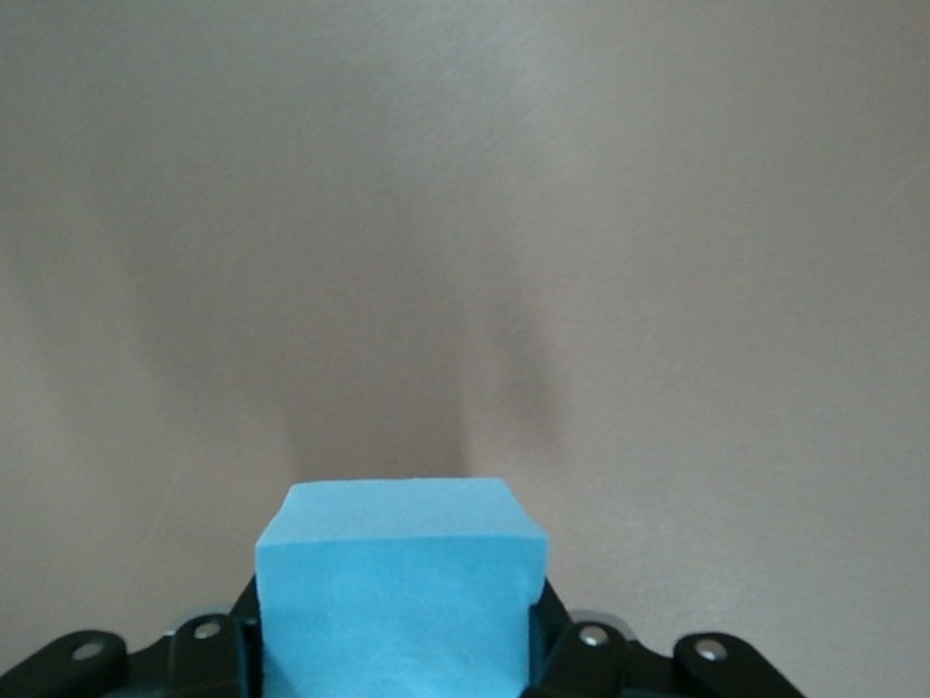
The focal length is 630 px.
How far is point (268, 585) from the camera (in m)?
0.123
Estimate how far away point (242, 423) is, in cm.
23.3
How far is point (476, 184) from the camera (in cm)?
22.1
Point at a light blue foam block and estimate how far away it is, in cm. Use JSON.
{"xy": [397, 587], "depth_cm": 12.4}
